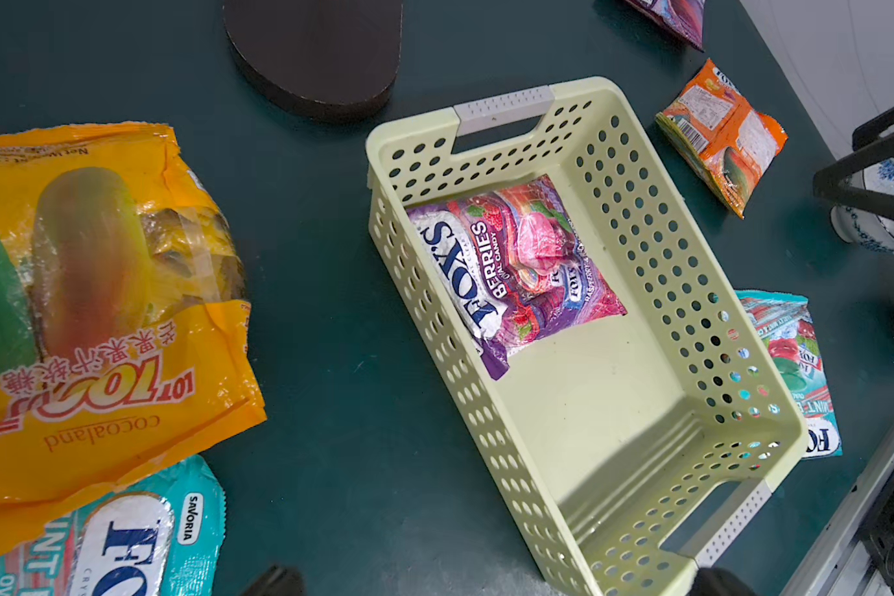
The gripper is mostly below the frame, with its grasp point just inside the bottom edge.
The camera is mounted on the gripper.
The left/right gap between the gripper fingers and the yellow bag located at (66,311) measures 19 cm to the left.
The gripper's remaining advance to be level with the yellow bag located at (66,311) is 12 cm.
